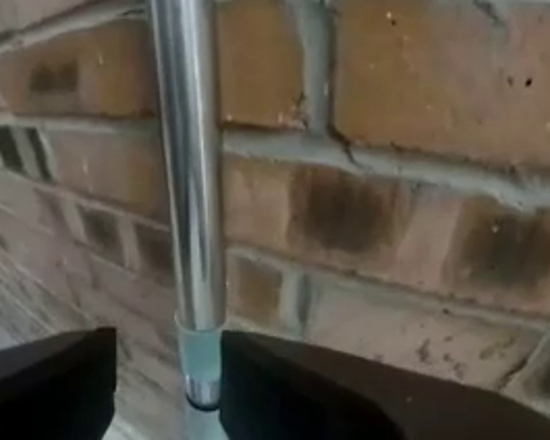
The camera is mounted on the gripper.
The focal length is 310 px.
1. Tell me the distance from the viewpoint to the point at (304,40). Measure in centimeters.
Approximately 10 centimeters.
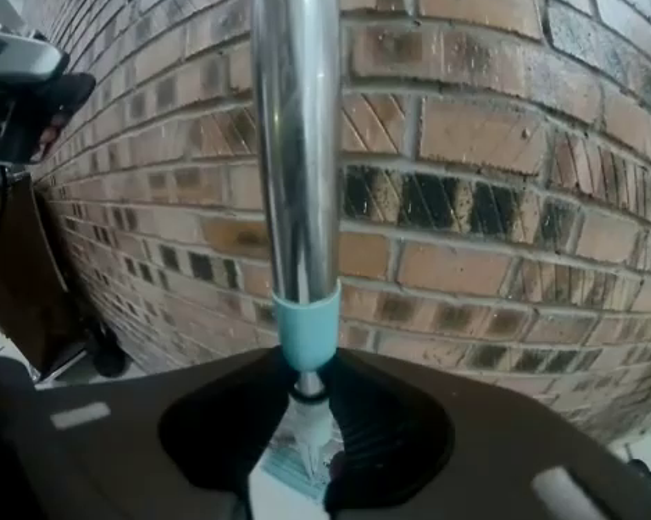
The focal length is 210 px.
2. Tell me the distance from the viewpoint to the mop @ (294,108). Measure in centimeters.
Approximately 5 centimeters.
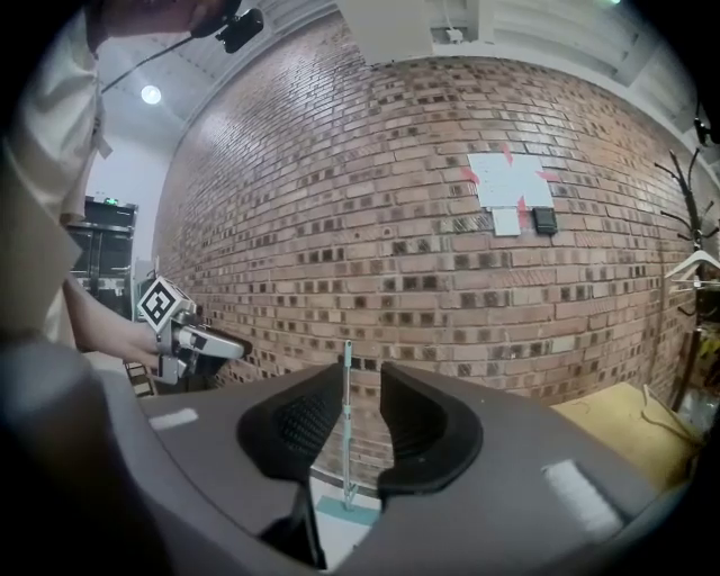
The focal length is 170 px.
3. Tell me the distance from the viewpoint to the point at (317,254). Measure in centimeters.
Approximately 68 centimeters.
